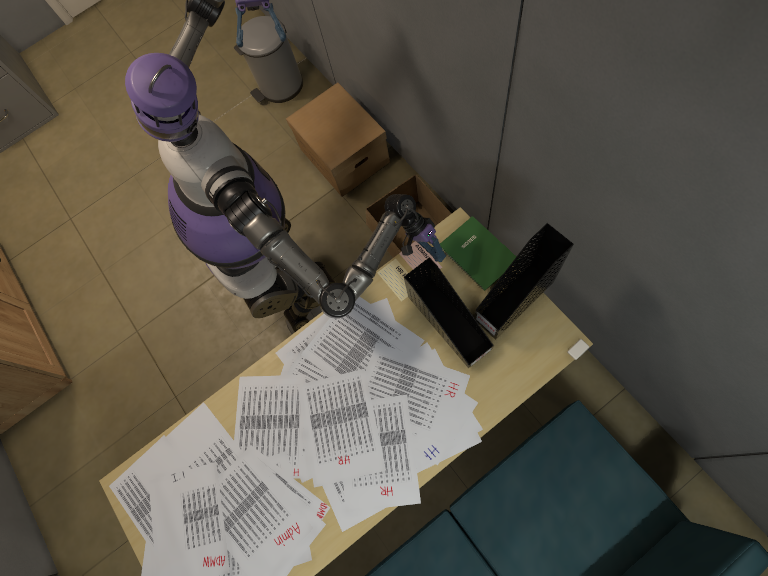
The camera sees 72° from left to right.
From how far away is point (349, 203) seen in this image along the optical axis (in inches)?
104.13

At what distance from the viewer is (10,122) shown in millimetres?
2934

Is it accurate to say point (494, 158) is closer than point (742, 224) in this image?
No

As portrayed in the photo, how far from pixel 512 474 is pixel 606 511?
30.9 cm

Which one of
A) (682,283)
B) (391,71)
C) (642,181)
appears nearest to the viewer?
(642,181)

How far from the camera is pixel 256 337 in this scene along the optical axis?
2460 millimetres

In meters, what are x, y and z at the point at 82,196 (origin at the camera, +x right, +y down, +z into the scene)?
(-1.640, -0.498, 2.856)

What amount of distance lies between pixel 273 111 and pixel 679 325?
2.281m

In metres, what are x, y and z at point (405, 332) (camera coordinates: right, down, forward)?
(0.066, 0.136, 1.607)

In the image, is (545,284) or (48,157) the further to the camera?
(48,157)

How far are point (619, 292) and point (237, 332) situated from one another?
1661 millimetres

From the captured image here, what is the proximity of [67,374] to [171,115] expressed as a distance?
1.874m

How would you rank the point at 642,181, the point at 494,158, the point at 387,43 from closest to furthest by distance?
the point at 642,181, the point at 494,158, the point at 387,43

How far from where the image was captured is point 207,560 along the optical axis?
1451mm

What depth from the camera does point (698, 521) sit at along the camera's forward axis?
199.7 centimetres

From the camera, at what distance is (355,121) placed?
98.21 inches

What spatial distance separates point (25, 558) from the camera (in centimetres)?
210.7

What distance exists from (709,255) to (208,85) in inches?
107.82

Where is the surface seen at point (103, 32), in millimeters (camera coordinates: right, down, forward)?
(-1744, -1588, 3264)

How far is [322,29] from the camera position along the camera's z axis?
97.52 inches

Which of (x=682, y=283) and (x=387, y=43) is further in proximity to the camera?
(x=387, y=43)

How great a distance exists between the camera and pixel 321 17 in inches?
93.95

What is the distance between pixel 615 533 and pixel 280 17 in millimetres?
2920
